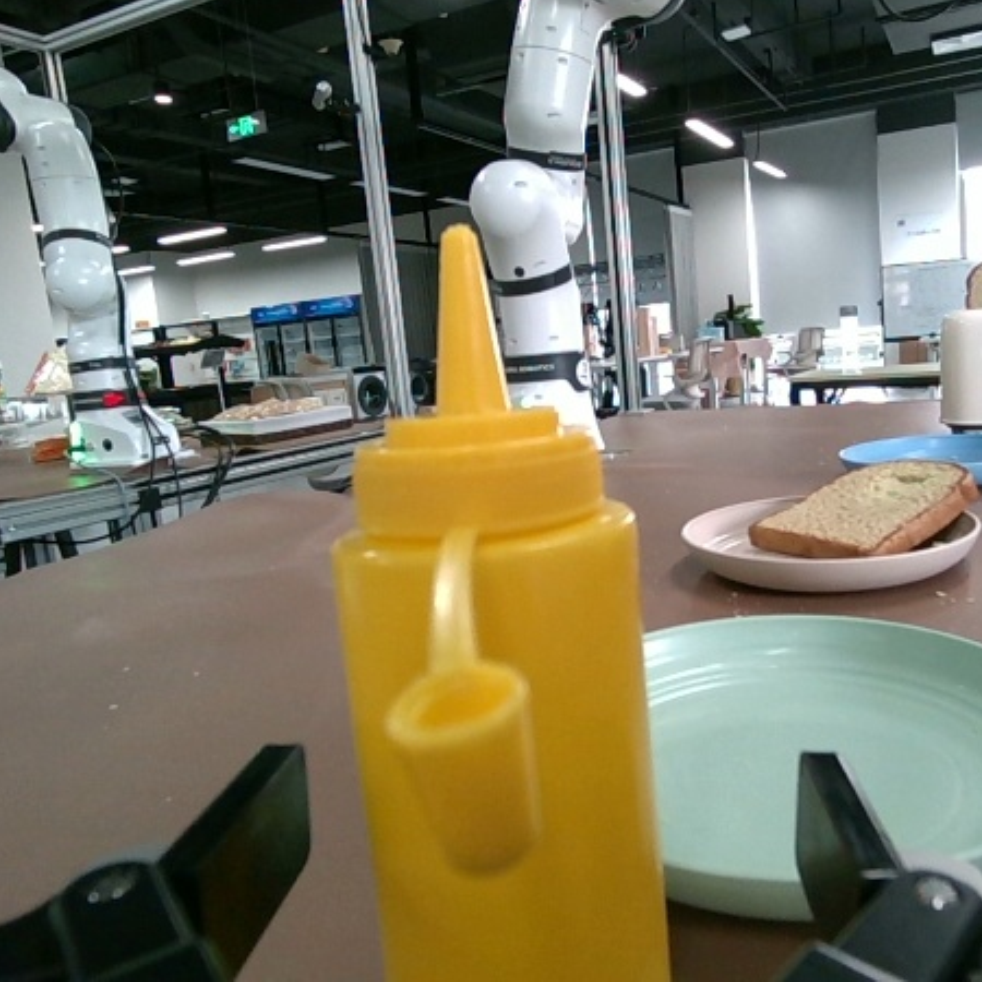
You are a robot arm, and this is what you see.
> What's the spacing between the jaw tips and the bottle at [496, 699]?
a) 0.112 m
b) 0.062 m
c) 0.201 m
b
